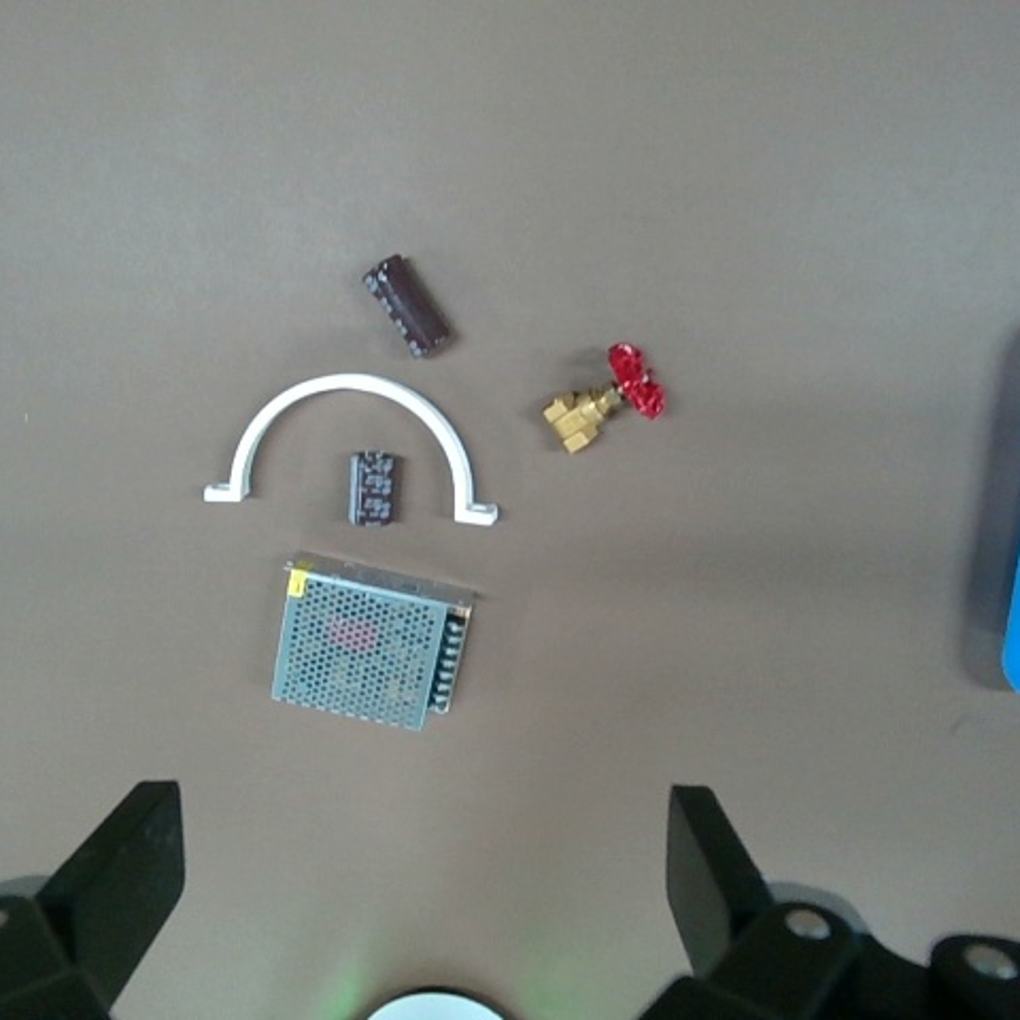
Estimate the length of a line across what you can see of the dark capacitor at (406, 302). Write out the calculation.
Actual size ≈ 6.4 cm
Endpoints: (380, 263), (437, 347)
Size in pixels = sqrt((437 - 380)^2 + (347 - 263)^2) = 102 px
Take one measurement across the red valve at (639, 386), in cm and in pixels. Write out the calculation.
Actual size ≈ 5.0 cm
Endpoints: (616, 344), (655, 414)
Size in pixels = sqrt((655 - 616)^2 + (414 - 344)^2) = 80 px
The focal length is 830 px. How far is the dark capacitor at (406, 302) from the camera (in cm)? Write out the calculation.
Distance from the camera = focal length * actual size / size in pixels = 830 * 6.4 / 102 = 52.1 cm
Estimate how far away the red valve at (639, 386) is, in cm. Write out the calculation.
Distance from the camera = focal length * actual size / size in pixels = 830 * 5.0 / 80 = 51.9 cm
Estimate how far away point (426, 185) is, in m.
0.524
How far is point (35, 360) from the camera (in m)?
0.566
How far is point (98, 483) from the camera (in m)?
0.585
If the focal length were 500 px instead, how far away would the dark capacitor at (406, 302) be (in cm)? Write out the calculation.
Distance from the camera = focal length * actual size / size in pixels = 500 * 6.4 / 102 = 31.4 cm
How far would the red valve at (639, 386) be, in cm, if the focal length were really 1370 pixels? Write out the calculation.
Distance from the camera = focal length * actual size / size in pixels = 1370 * 5.0 / 80 = 85.6 cm
